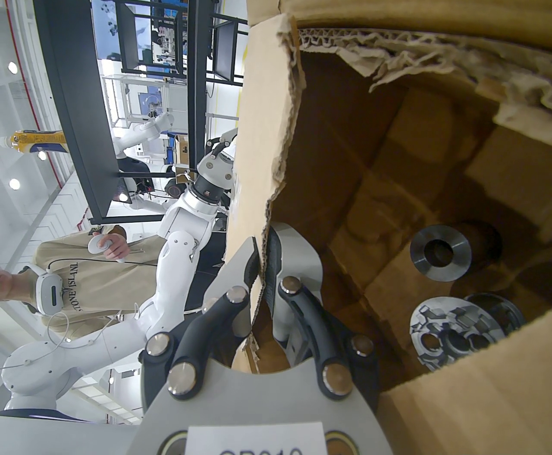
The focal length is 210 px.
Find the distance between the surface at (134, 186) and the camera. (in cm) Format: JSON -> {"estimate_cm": 135.4}
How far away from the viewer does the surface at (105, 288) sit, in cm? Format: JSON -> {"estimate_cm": 71.0}
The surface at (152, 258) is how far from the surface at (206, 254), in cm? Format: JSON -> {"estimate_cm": 19.4}
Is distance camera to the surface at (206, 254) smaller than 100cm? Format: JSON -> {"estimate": true}
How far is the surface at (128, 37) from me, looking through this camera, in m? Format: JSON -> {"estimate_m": 1.096}
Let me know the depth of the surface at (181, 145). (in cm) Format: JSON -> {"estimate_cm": 151.3}
